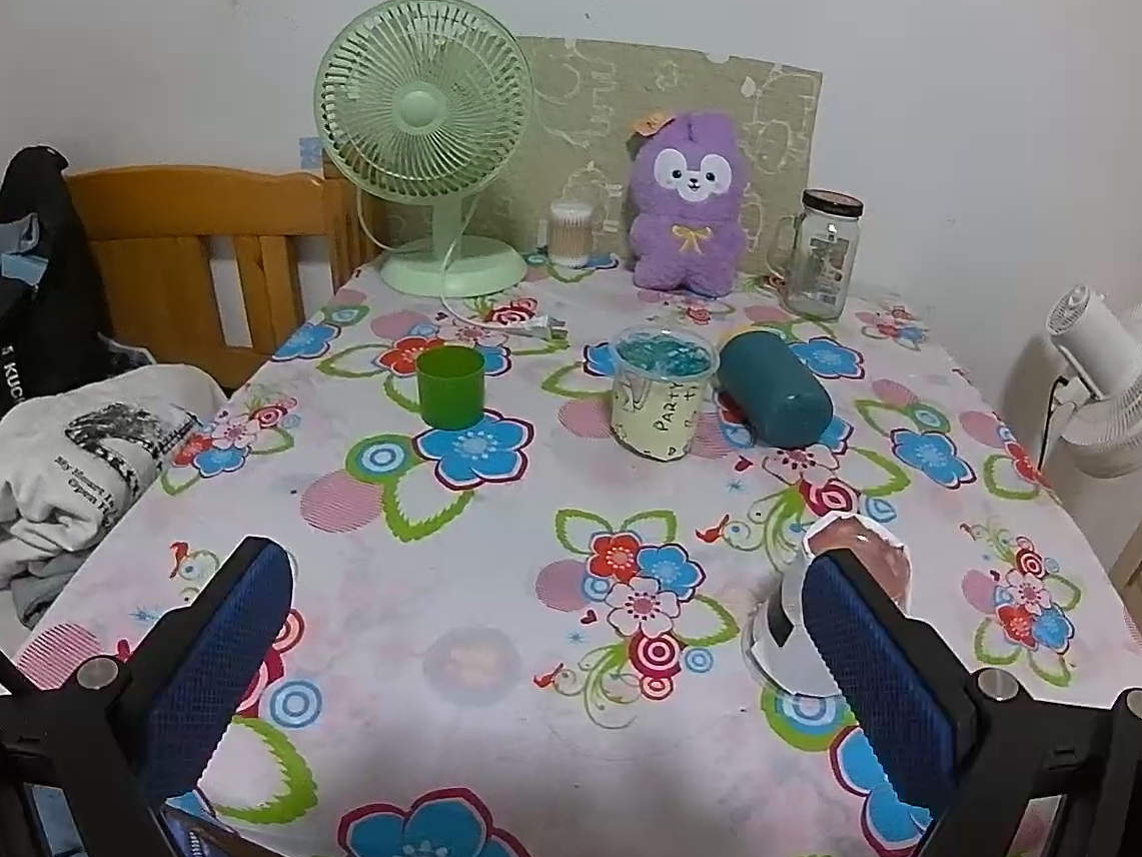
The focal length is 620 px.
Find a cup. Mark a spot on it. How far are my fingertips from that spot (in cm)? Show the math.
Where the fingertips would meet: pixel (541, 528), depth ≈ 13.1 cm
Cup: pixel (449, 375), depth ≈ 48.2 cm
Forward = object depth - fingertip depth = 48.2 - 13.1 = 35.1 cm
Right of the fingertips ≈ -7.3 cm
Down from the fingertips ≈ -2.8 cm
Total distance = √(forward² + right² + down²) = √(35.1² + (-7.3)² + (-2.8)²) = 36.0 cm
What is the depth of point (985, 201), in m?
0.704
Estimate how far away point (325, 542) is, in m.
0.351
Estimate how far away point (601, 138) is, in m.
0.748
